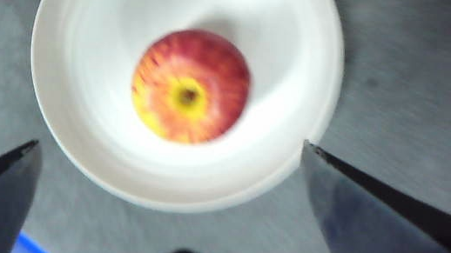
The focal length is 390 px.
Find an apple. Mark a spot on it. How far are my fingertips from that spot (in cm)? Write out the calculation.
Where the fingertips would meet: at (178, 150), depth ≈ 13.4 cm
Apple: at (191, 81), depth ≈ 21.0 cm
Forward = object depth − fingertip depth = 21.0 − 13.4 = 7.6 cm
Right of the fingertips ≈ 0.6 cm
Down from the fingertips ≈ -2.3 cm
Distance = √(forward² + right² + down²) = √(7.6² + 0.6² + (-2.3)²) = 8.0 cm
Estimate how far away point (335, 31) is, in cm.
23.9
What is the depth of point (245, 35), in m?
0.265
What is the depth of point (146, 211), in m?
0.294
